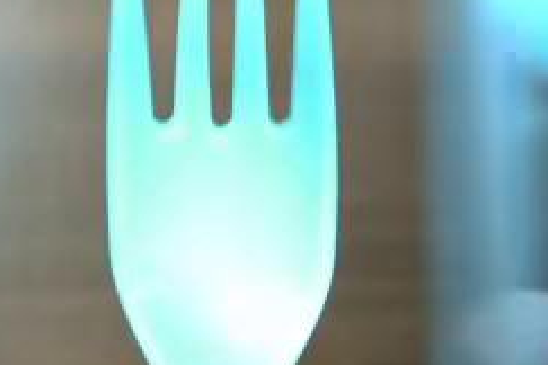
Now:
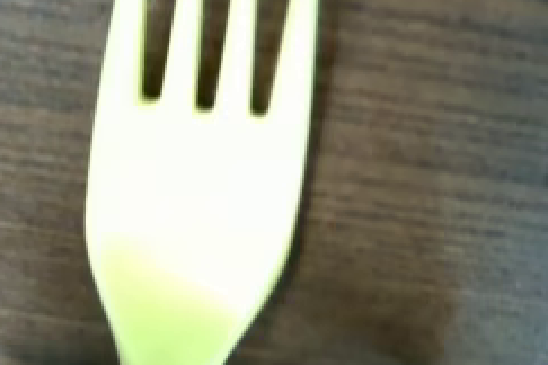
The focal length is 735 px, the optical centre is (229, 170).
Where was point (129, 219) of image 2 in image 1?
out of view
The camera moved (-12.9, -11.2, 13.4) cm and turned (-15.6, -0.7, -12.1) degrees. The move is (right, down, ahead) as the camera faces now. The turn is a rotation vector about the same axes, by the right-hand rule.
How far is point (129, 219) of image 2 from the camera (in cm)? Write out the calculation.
In image 1: out of view, so can't triangulate
Estimated depth ~ 8.9 cm
